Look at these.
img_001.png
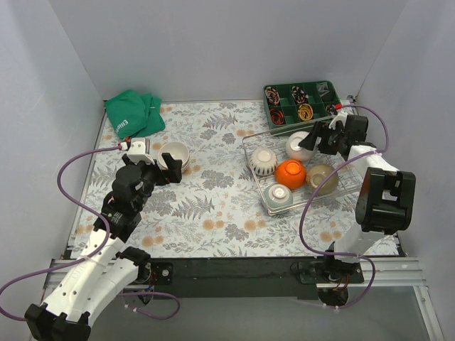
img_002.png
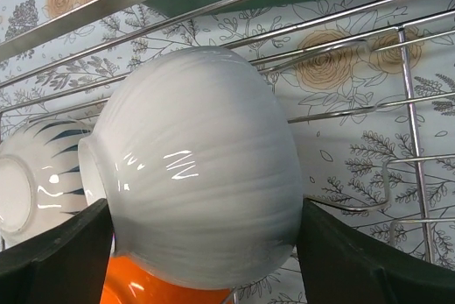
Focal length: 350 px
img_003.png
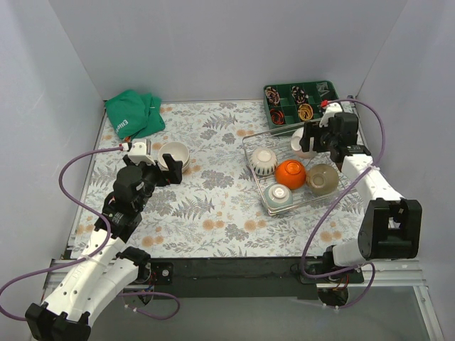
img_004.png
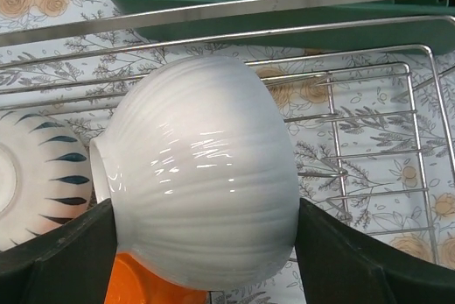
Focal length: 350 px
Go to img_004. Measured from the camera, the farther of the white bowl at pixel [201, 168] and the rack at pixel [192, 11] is the rack.
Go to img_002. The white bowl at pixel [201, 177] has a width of 2.8 in.
